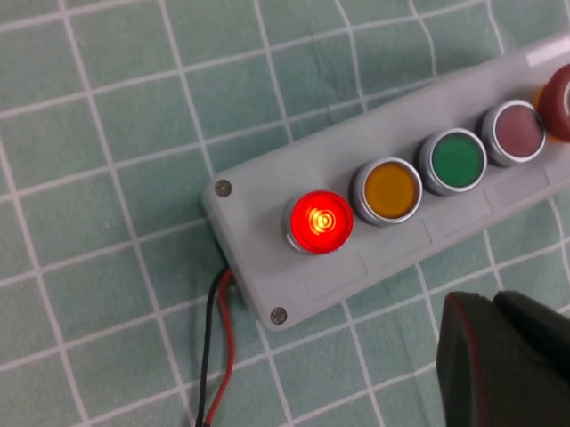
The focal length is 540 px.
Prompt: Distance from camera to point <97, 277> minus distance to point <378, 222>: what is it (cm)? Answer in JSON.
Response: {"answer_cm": 4.7}

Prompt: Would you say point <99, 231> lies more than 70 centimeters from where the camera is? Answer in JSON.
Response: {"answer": false}

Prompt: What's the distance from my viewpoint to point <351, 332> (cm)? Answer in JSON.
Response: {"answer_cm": 29.2}

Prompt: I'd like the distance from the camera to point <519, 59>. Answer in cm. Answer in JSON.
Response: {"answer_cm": 25.7}

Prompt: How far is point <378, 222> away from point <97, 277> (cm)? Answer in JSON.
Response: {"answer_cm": 14.2}

